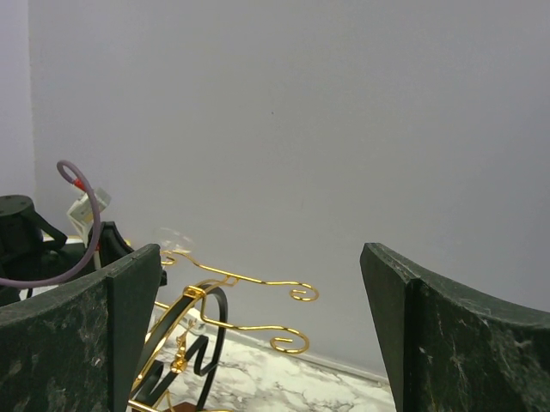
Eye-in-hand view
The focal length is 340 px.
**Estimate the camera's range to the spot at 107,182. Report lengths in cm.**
Close to 78.7 centimetres.

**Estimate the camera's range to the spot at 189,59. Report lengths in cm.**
Close to 67.9 centimetres.

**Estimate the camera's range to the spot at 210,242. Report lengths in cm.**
Close to 75.8 centimetres.

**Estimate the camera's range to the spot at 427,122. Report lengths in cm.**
Close to 60.2 centimetres.

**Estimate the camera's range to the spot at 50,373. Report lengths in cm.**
Close to 7.4 centimetres.

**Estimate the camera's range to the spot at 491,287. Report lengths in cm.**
Close to 63.6 centimetres.

